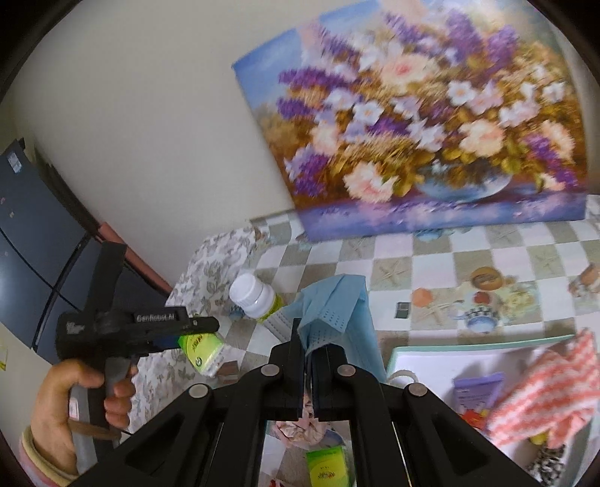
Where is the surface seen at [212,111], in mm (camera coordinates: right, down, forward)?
(-207, -343, 402)

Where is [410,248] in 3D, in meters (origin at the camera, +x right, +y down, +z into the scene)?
(0.173, -0.025, 0.349)

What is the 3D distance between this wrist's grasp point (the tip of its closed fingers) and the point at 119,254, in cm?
17.6

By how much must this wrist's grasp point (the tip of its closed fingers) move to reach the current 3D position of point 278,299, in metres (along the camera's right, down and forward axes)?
(-0.041, 0.020, 0.230)

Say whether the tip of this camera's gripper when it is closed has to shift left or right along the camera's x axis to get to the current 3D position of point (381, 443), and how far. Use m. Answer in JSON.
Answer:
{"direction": "right", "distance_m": 0.019}

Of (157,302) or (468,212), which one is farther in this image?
(157,302)

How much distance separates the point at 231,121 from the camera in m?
0.420

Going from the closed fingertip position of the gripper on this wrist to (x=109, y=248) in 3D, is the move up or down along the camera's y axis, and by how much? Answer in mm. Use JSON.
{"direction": "up", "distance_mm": 51}

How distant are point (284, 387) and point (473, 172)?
0.369 meters

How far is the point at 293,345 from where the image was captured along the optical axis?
0.097 meters

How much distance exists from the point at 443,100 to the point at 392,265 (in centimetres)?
27.1

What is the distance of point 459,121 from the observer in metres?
0.223

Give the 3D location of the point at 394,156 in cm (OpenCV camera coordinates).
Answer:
(13.7, -16.4, 30.4)

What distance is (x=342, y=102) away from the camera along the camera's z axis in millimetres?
281

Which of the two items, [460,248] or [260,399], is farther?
[460,248]

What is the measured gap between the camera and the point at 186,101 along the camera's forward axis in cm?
38.5

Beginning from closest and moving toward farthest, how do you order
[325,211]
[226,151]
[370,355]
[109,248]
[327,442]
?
[370,355] < [109,248] < [327,442] < [325,211] < [226,151]

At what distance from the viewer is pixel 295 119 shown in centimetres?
32.6

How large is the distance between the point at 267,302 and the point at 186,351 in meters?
0.146

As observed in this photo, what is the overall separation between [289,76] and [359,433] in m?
0.417

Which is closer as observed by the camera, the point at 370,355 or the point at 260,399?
the point at 260,399

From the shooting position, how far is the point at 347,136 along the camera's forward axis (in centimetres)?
31.3

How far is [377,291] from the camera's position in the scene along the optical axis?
336 millimetres

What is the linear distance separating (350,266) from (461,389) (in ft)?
0.873

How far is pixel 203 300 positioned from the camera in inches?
21.42

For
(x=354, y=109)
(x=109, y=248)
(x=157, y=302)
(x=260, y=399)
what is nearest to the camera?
(x=260, y=399)

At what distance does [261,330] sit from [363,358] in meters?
0.295
